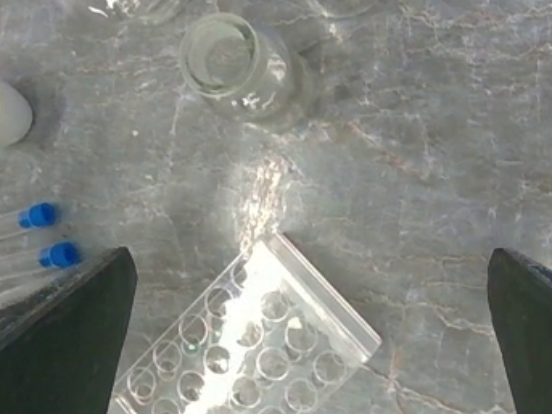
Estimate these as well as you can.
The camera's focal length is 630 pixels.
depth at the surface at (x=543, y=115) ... 288 mm.
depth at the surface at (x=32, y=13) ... 375 mm.
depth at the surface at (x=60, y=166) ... 367 mm.
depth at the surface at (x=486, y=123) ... 296 mm.
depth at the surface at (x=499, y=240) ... 293 mm.
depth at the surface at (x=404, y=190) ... 307 mm.
